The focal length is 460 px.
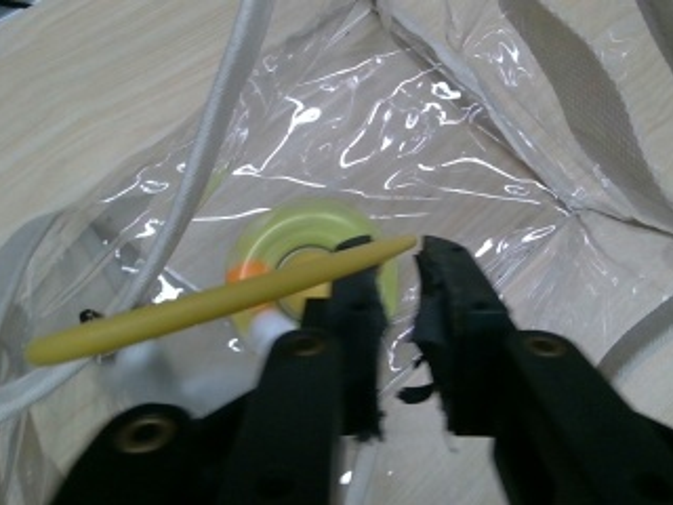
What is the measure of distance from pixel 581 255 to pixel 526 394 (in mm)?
257

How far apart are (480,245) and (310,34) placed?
6.92 inches

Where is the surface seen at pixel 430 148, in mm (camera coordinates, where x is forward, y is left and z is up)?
(292, -61, 67)

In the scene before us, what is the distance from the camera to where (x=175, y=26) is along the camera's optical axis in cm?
30.2

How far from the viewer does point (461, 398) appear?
79 millimetres

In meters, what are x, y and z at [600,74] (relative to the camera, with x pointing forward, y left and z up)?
(0.129, -0.077, 0.052)

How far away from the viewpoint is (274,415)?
59 millimetres

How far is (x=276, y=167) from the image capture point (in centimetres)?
28.7

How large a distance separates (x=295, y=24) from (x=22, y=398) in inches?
10.77

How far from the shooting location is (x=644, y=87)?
0.31m

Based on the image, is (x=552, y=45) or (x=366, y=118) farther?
(x=366, y=118)

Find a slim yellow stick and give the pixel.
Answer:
(217, 301)

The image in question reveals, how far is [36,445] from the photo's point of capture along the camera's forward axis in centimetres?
25.8

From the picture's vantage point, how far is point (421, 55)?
29.8 cm

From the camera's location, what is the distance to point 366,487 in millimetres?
259

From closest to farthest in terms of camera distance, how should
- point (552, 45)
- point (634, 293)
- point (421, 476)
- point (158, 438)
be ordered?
point (158, 438) < point (552, 45) < point (421, 476) < point (634, 293)

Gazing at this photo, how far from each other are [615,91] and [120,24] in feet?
0.98

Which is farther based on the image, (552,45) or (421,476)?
(421,476)
